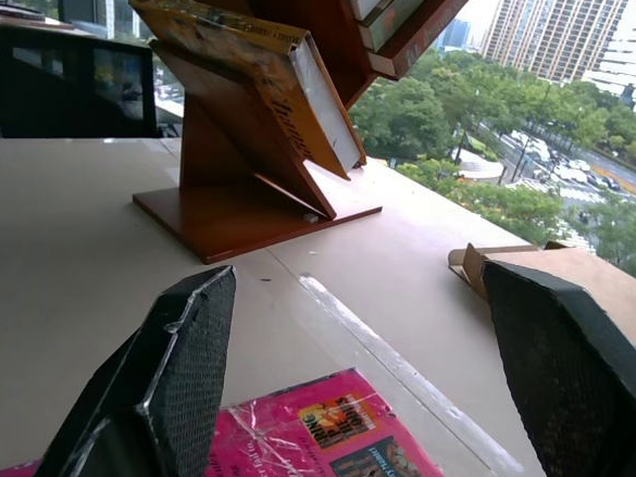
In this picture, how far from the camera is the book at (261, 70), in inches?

Approximately 13.1 in

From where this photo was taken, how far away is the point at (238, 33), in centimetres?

Approximately 30.9 cm

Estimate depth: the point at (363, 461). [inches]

Approximately 9.1 in

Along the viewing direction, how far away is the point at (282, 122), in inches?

Approximately 15.8 in

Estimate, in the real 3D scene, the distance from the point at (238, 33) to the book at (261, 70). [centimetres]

Approximately 3.3 cm

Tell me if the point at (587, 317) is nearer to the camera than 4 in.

Yep

